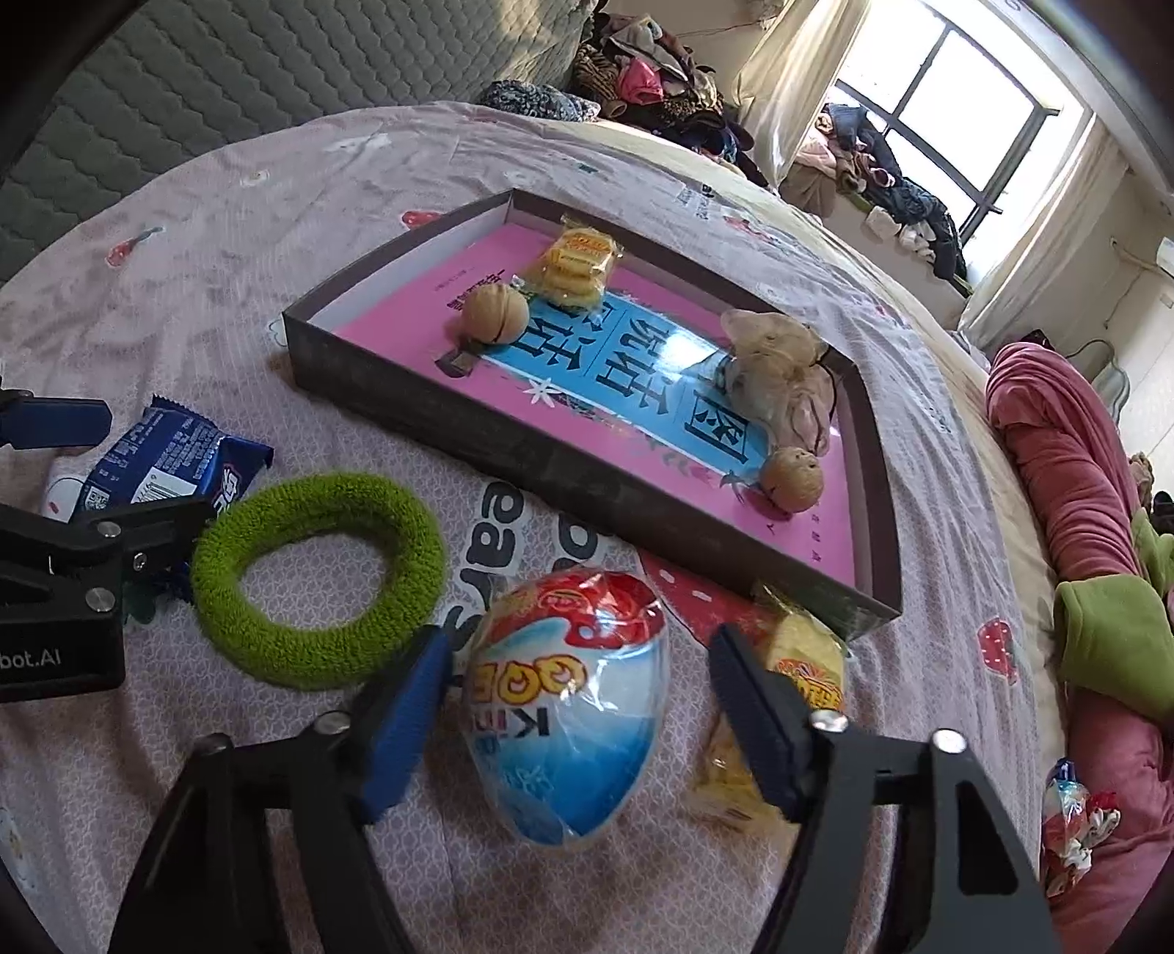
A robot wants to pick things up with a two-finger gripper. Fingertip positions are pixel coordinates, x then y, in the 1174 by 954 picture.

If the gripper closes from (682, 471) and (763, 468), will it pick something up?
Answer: No

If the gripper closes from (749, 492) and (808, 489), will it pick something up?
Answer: Yes

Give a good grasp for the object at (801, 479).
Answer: [[769, 437], [806, 557]]

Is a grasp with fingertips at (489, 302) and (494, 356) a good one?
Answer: Yes

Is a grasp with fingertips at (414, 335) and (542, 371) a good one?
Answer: No

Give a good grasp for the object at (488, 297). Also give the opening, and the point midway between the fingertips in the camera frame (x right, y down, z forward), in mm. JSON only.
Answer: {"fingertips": [[445, 345], [533, 313]], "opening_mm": 57, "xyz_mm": [-45, -92, 207]}

